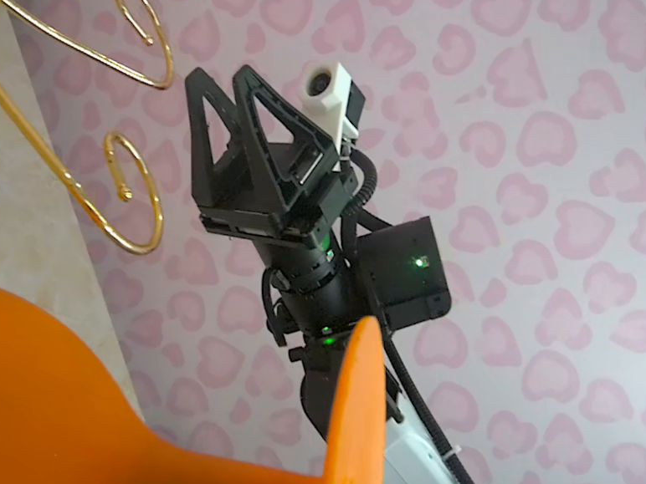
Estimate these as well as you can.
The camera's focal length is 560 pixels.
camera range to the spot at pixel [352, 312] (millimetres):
425
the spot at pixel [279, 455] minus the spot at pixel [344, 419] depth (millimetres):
705
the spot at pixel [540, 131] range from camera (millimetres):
728
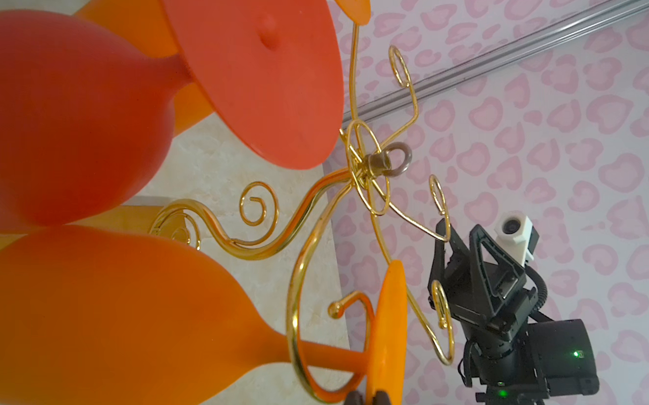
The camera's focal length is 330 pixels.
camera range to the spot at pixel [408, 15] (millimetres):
588
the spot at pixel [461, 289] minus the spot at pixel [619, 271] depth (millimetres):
-225
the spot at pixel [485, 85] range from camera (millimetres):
726
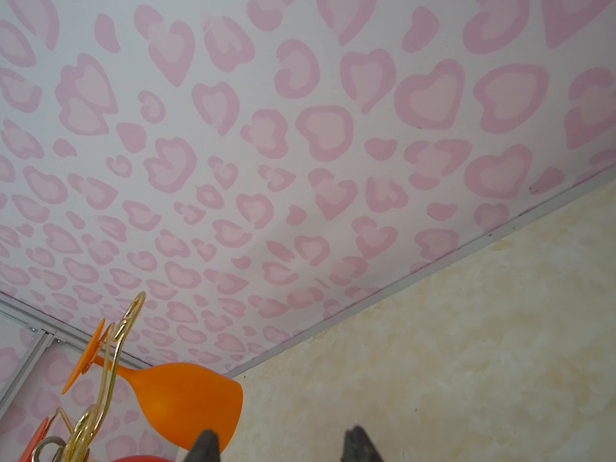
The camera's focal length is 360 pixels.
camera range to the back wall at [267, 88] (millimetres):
424
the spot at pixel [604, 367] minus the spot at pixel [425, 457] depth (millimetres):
-67
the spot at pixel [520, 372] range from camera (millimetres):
374
